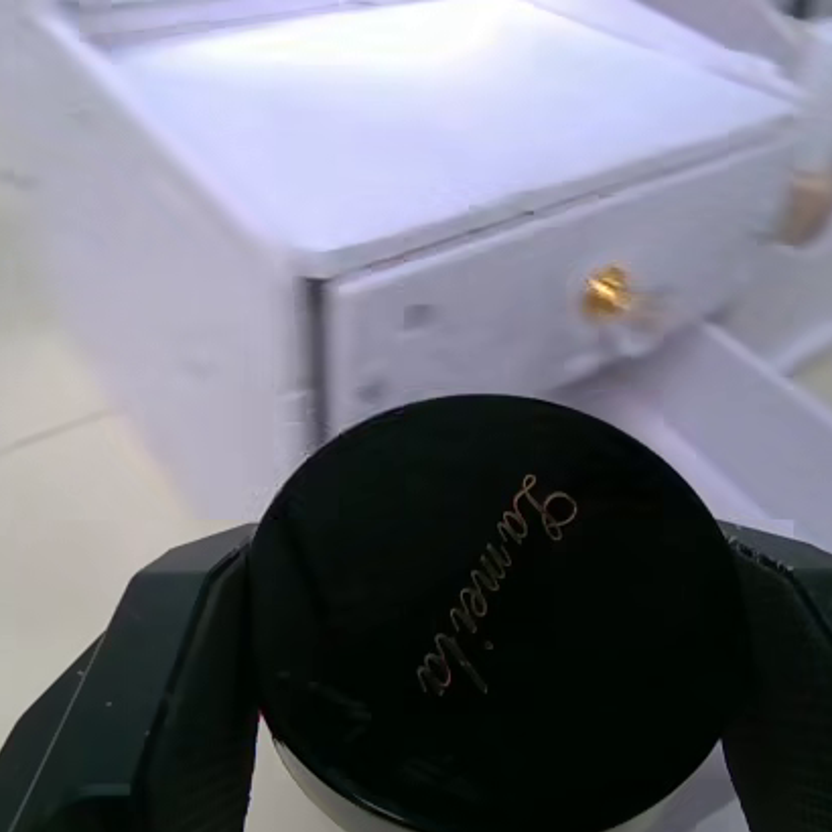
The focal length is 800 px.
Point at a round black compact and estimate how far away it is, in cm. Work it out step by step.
Location: (500, 628)
Opposite edges: (252, 620), (743, 620)
Apparent size = 743 - 252 = 491 px
Physical size ≈ 4.7 cm
Distance = focal length × physical size / apparent size = 800 × 4.7 / 491 = 7.7 cm
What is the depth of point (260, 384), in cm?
15.9
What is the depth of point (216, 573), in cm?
7.8
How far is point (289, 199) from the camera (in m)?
0.157
